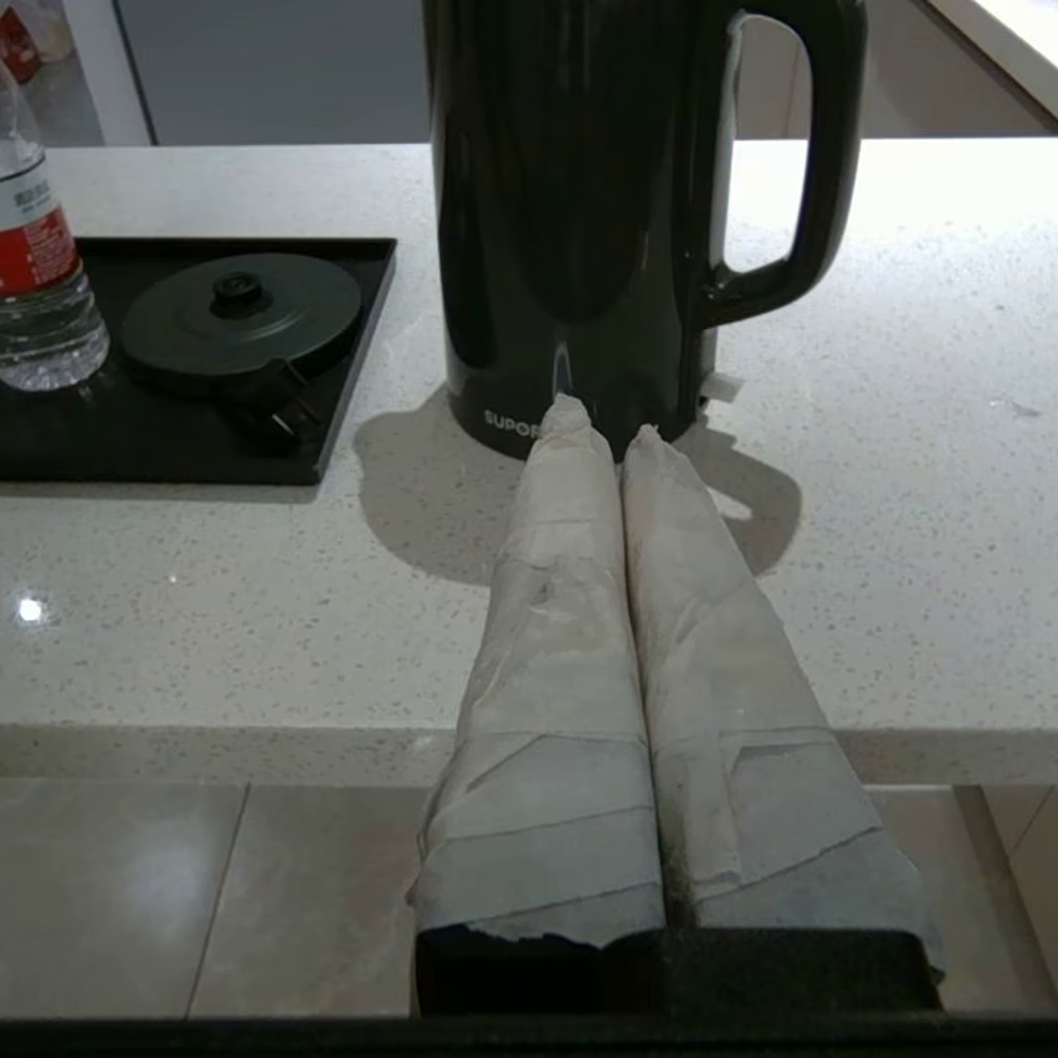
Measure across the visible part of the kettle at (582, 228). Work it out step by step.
Physical size ≈ 17.2 cm
Edges: (438, 228), (841, 228)
Size in the image = 841 − 438 = 403 px
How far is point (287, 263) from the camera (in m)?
0.582
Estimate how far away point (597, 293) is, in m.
0.404
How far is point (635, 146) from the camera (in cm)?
36.6
